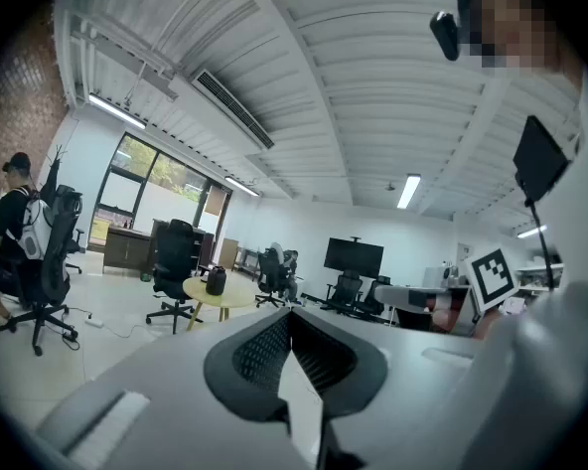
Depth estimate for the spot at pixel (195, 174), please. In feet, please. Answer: 12.3
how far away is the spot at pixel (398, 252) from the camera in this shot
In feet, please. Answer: 10.5
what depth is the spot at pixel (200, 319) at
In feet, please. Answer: 5.3
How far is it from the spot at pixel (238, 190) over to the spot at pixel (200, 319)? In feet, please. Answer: 14.2
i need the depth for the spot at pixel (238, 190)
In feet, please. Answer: 16.3
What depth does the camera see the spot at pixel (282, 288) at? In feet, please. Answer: 9.8
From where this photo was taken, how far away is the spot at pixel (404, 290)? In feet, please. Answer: 0.6
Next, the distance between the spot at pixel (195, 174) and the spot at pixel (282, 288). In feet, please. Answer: 13.1
